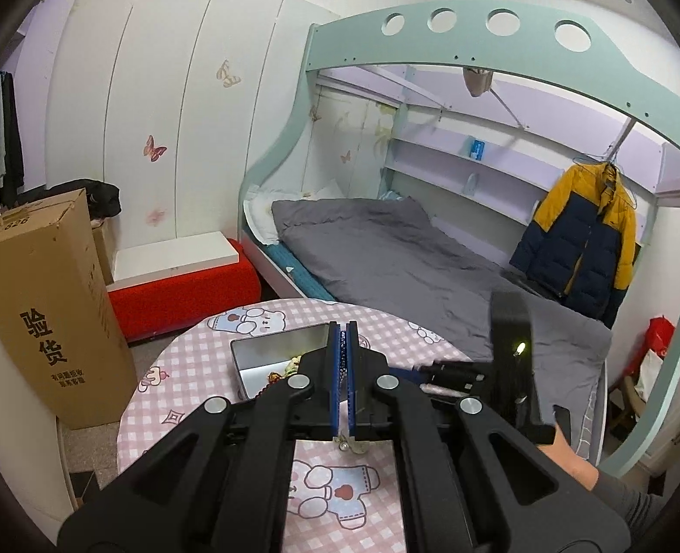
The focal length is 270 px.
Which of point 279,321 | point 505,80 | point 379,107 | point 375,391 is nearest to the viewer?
point 375,391

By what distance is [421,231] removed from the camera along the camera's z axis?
1.517m

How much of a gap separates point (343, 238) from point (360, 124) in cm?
91.4

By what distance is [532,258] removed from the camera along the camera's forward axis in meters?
1.109

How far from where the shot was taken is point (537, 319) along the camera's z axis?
89.3cm

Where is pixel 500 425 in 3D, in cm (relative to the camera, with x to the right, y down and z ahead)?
(4.3, 4.1, 5.5)

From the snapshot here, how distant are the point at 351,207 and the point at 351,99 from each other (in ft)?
2.440

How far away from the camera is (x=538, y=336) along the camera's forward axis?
2.690 ft

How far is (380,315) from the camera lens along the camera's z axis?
0.518 meters

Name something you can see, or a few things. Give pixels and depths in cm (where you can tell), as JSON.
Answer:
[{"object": "tin", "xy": [271, 354], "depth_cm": 35.4}, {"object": "red bench", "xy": [180, 294], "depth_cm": 104.7}, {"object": "tall cardboard box", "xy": [50, 307]}, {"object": "grey bed", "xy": [406, 263], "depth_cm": 116.1}]

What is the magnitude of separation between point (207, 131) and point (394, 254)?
110.8 cm

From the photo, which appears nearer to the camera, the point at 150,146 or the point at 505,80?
the point at 150,146

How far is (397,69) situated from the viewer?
4.919ft

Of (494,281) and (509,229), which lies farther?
(509,229)

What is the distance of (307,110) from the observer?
130.8 centimetres

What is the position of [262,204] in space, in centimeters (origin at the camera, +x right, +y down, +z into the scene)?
(-41.8, -38.6, 136.9)

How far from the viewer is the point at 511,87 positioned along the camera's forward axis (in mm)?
1096

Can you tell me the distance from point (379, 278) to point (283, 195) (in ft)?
2.653
